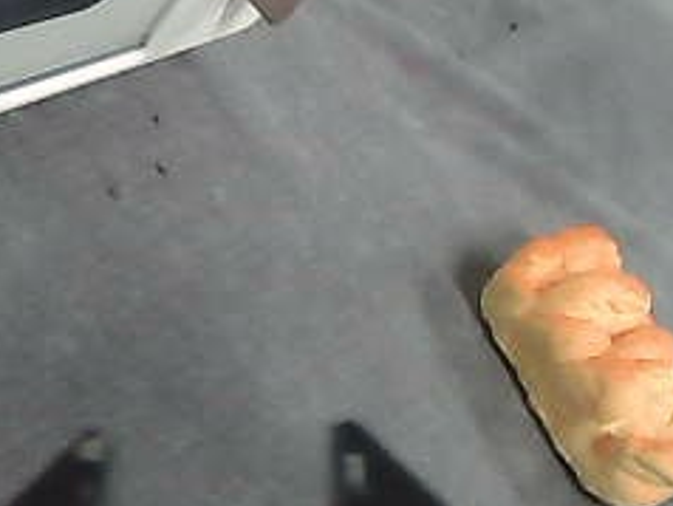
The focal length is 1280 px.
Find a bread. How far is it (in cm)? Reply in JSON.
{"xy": [640, 431], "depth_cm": 44.8}
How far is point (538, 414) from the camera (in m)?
0.476
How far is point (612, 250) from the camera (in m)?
0.498
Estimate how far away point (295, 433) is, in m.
0.420
